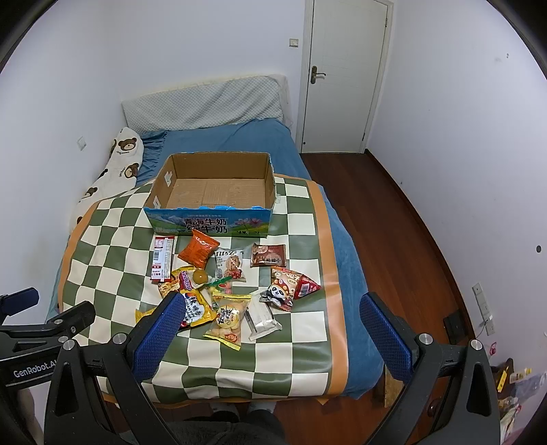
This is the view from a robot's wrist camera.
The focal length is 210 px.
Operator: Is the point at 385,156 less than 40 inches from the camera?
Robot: No.
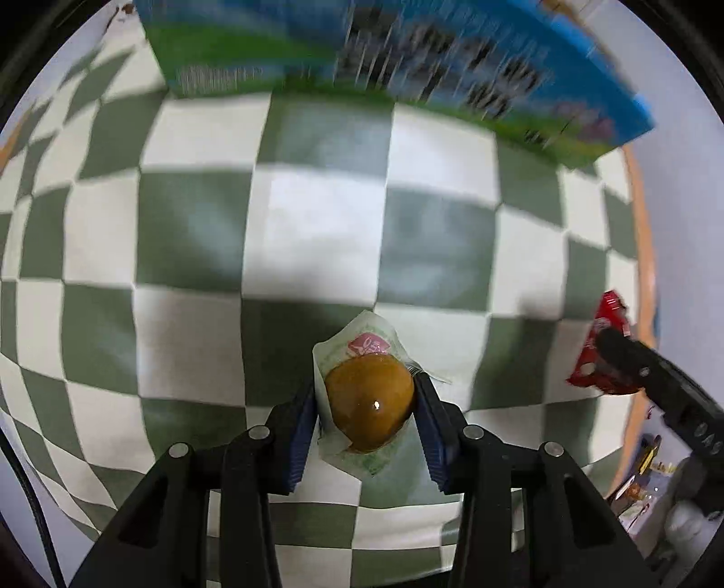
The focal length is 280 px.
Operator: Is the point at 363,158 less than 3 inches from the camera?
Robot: No.
